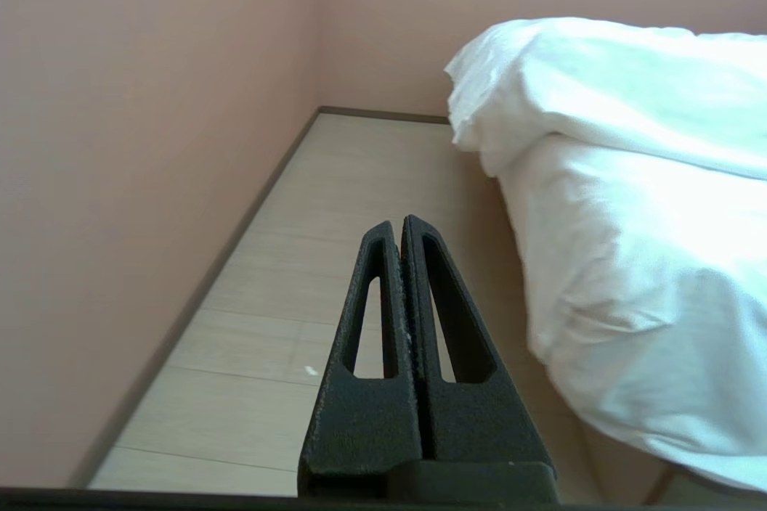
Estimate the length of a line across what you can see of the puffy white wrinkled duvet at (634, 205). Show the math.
Real span ≈ 57.2 cm
Edges: (634, 28), (634, 444)
Apparent span = 444 - 28 = 416 px
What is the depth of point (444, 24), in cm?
232.1
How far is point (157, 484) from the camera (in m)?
0.782
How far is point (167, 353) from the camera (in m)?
1.019
